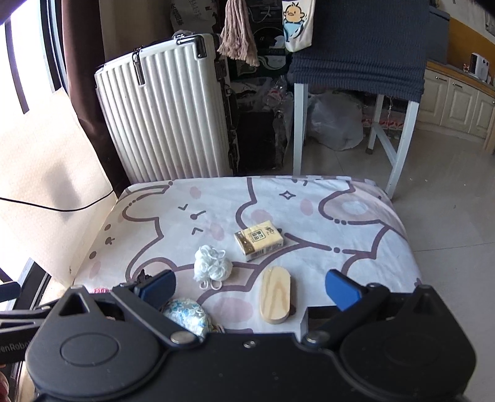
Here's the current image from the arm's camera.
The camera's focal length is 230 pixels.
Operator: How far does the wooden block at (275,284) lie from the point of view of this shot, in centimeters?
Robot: 34.8 cm
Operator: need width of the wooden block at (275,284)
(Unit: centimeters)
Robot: 4.5 cm
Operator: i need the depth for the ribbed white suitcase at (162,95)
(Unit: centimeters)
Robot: 48.1 cm
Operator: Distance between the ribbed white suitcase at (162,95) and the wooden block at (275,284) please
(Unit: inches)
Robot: 19.4 in
